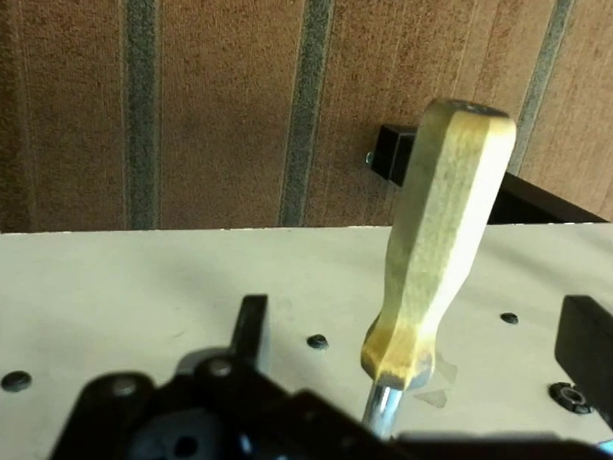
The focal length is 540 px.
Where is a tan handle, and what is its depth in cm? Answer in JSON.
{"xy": [464, 138], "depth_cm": 19.0}
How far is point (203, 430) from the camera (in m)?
0.114
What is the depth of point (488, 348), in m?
0.383
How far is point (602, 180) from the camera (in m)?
1.592
